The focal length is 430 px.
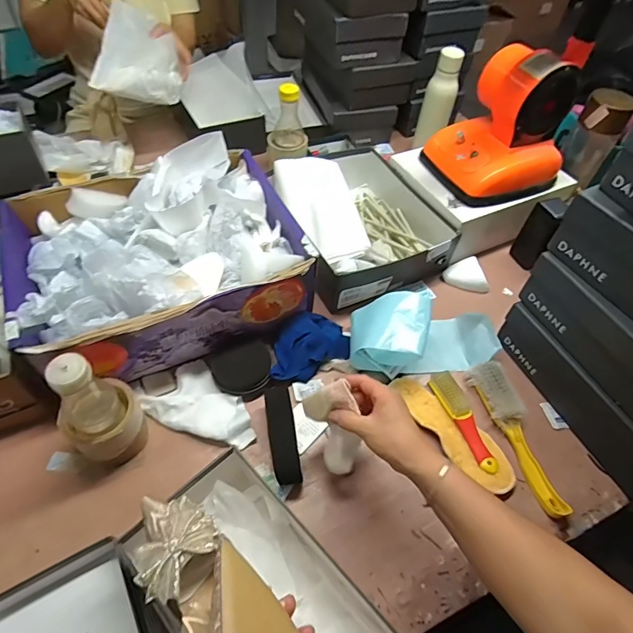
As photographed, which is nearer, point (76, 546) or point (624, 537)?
point (76, 546)

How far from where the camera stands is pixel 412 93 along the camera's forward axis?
1013 mm

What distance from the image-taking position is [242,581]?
33.7 cm

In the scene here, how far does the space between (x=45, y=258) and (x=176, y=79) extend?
46.4 cm

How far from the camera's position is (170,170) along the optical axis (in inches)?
26.79

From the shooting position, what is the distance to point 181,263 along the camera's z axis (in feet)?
2.124

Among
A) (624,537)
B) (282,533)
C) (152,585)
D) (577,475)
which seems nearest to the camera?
(152,585)

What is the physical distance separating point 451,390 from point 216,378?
350mm

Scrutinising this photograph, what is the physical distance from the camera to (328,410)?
51.6 cm

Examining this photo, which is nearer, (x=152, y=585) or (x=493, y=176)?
(x=152, y=585)

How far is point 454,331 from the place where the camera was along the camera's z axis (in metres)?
0.733

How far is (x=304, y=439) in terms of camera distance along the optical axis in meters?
0.605

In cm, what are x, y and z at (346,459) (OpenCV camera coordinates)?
(3.7, 17.6, 52.8)

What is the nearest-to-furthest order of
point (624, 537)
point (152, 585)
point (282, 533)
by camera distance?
point (152, 585) → point (282, 533) → point (624, 537)

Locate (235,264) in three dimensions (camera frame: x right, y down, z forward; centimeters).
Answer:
(-12.3, -8.0, 65.9)

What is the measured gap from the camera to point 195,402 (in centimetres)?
62.0

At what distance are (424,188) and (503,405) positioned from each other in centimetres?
41.2

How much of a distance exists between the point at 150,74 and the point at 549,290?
800 mm

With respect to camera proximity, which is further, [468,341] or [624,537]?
[624,537]

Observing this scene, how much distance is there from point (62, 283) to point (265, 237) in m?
0.290

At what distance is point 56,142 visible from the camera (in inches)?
36.86

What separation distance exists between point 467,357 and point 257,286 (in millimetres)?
358

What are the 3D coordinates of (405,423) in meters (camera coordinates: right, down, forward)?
(0.097, 0.116, 0.464)
